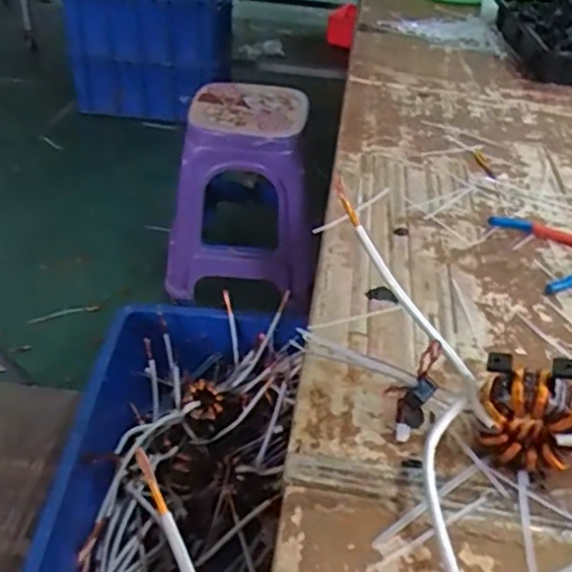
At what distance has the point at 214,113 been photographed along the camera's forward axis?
1.59 m

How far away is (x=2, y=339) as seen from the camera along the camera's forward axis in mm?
1628

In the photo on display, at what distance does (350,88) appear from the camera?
1.13 meters

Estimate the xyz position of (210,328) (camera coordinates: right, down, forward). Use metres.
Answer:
(-0.138, 0.078, 1.199)

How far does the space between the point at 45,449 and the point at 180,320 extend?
0.35 meters

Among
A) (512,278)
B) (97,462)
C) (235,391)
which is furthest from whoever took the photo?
(235,391)

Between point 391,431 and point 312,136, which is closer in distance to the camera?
point 391,431

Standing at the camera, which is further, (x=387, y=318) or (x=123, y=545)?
(x=123, y=545)

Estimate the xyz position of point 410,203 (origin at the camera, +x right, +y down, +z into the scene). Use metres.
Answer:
(0.158, -0.105, 0.838)

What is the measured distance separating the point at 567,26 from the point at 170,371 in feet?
3.18

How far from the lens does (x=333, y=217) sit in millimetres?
795

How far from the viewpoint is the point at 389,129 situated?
100.6 cm

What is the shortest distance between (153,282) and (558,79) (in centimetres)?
121.2

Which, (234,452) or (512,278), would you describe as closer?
(512,278)

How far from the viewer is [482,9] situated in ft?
4.98

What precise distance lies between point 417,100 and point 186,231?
2.500 ft

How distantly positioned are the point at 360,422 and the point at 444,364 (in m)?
0.11

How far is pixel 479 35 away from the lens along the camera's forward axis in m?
1.42

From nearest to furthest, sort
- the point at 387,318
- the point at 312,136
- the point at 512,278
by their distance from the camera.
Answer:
the point at 387,318 < the point at 512,278 < the point at 312,136

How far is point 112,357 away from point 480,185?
62.3 centimetres

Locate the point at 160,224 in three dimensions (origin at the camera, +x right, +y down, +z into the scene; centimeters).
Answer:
(-38.7, -19.0, 201.8)

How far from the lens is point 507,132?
103.7cm

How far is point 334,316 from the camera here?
0.66 meters
